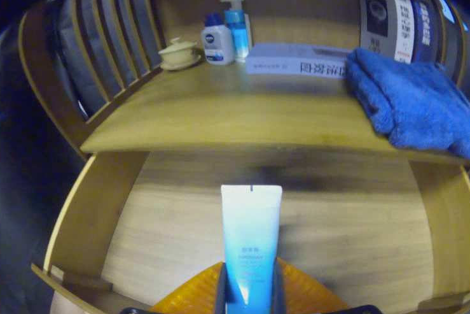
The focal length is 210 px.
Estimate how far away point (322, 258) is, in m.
0.23
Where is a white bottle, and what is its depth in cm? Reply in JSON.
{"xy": [215, 35], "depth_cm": 26.9}
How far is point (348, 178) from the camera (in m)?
0.30
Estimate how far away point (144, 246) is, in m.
0.26
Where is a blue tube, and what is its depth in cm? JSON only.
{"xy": [249, 200], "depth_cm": 12.1}
